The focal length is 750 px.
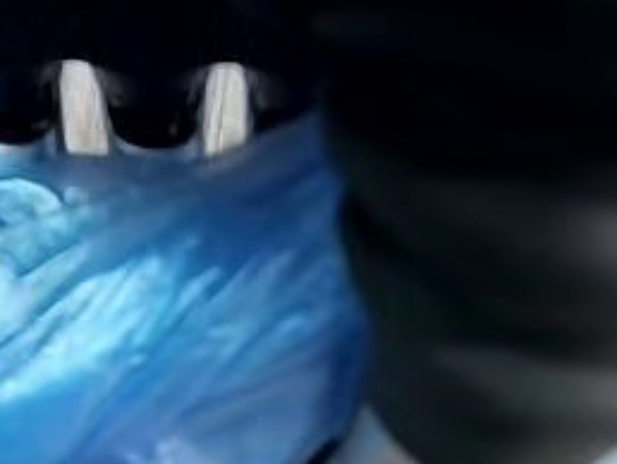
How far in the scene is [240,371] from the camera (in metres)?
0.099

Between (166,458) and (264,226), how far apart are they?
3.5cm

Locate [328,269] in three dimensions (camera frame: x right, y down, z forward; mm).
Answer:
(3, 5, 103)

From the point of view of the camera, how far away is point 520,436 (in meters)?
0.069

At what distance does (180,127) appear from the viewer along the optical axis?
11.8 cm

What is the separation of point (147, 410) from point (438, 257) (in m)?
0.054

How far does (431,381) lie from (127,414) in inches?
1.87

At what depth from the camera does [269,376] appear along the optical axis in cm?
9.9

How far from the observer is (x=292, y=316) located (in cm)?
10.0

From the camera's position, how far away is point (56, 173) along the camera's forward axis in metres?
0.117

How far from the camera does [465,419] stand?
0.070 meters

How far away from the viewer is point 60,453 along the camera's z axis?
0.099m

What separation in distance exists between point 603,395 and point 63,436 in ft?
0.230

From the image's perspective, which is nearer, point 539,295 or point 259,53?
point 539,295

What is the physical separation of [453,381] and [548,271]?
0.016 meters

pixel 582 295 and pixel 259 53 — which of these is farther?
pixel 259 53

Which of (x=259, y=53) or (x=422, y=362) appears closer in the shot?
(x=422, y=362)

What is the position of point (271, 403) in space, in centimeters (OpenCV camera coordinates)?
(-0.5, 2.3, 10.0)

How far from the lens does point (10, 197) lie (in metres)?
0.114

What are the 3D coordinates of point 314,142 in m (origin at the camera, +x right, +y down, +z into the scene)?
(0.001, -0.012, 0.109)

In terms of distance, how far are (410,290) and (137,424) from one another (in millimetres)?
51
